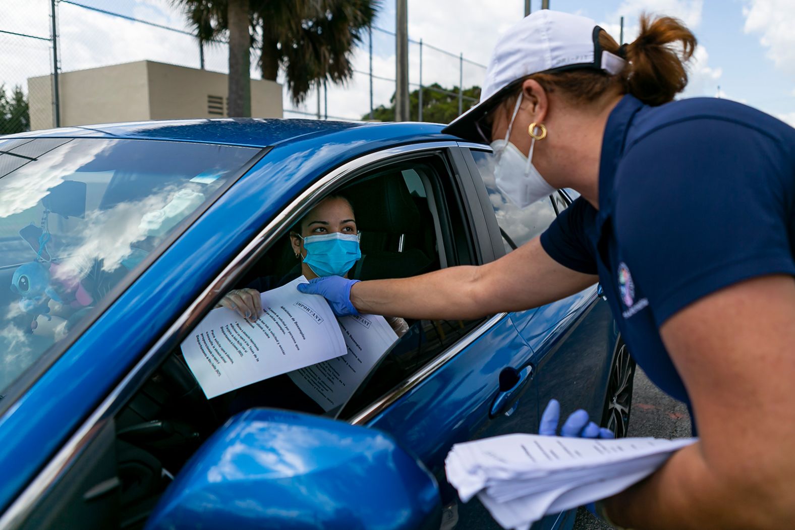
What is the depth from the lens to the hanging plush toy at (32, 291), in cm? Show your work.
Opposite edges: (30, 261), (32, 322)
Physical size across the view ≈ 13.5 cm
Apparent size = sqrt((32 - 30)^2 + (322 - 261)^2) = 61 px
Focal length ≈ 630 px
Depth = focal length * physical size / apparent size = 630 * 13.5 / 61 = 139.4 cm
